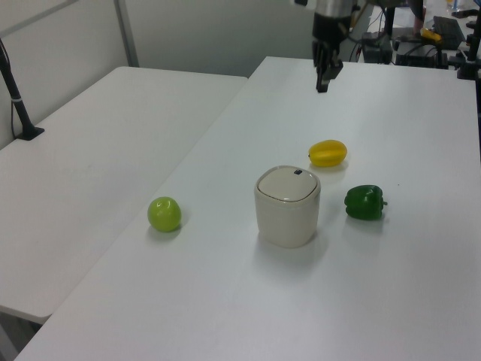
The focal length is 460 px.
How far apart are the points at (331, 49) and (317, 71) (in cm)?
8.7
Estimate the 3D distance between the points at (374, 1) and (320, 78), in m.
0.246
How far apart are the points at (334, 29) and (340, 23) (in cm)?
1.6
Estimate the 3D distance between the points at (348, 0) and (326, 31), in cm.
7.1
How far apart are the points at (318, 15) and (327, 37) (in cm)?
4.9
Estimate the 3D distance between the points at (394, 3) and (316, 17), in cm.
18.1
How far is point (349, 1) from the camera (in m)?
0.870
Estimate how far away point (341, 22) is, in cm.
90.4
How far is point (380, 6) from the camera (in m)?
0.794
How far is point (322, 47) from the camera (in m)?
0.973
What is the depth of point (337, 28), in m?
0.908
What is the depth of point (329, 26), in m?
0.908
